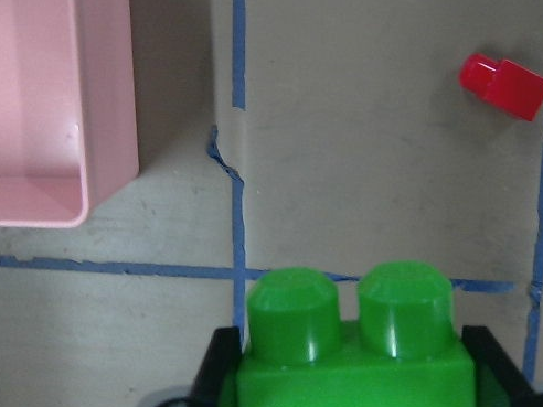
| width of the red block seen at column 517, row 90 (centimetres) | 3.0 |
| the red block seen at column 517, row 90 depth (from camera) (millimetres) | 349 |
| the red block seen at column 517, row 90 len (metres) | 0.059 |
